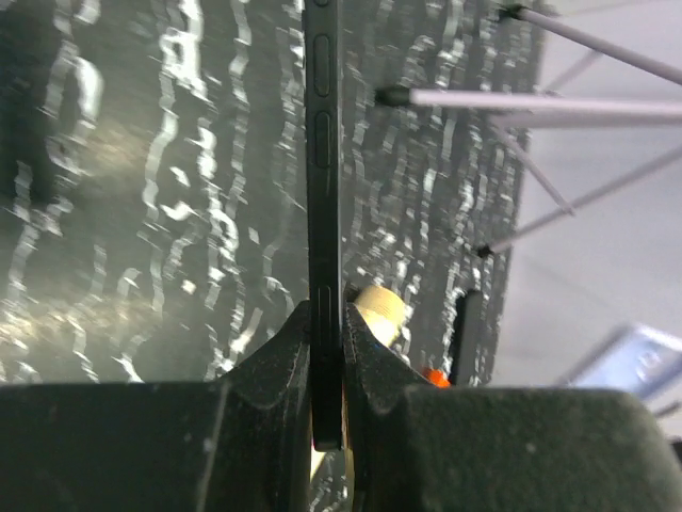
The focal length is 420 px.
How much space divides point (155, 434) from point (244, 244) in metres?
0.27

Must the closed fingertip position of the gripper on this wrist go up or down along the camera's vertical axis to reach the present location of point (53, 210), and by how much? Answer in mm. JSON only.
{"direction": "up", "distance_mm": 41}

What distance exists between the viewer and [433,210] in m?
0.51

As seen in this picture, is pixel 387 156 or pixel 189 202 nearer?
pixel 189 202

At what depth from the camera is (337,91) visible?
0.09 m

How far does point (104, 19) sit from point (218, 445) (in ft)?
0.77

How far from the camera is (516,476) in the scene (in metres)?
0.03

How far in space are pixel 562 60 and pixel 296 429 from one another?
2.944 feet

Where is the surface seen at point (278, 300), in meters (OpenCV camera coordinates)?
(-0.042, 0.032, 0.326)

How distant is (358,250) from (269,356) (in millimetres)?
312

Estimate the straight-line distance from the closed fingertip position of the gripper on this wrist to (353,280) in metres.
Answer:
0.25

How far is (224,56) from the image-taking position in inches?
9.99

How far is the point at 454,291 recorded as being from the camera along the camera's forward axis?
0.60 meters

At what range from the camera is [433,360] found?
58.4 cm

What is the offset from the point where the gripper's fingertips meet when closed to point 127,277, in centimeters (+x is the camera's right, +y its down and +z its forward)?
(-11.2, -0.8, 8.1)

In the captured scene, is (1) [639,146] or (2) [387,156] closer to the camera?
(2) [387,156]

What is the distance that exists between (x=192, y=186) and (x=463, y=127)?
0.40m

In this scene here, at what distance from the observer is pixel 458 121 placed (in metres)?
0.52

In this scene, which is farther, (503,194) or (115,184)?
(503,194)

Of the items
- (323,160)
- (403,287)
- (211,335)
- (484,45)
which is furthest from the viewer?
(484,45)

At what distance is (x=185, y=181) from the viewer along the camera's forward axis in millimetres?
248

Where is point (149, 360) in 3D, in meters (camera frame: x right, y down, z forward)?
(-0.110, 0.060, 0.249)

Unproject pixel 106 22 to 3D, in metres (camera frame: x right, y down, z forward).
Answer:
(-0.111, -0.115, 0.201)

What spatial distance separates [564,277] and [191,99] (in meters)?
0.74

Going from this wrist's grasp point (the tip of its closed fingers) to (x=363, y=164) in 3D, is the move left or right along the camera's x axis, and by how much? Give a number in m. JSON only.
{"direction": "right", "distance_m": 0.030}

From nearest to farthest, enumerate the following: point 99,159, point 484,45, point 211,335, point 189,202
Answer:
point 99,159
point 189,202
point 211,335
point 484,45

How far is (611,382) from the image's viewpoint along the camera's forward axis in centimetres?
32.9
